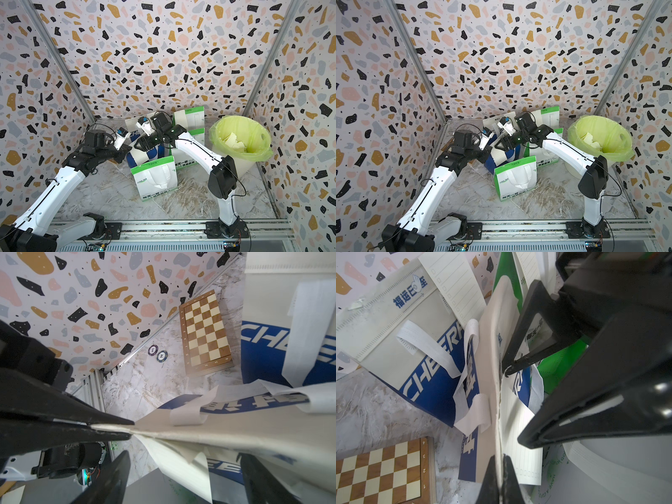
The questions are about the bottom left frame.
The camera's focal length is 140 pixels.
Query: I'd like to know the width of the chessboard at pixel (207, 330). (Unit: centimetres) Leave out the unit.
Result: 12
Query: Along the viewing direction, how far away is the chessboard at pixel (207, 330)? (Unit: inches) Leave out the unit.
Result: 15
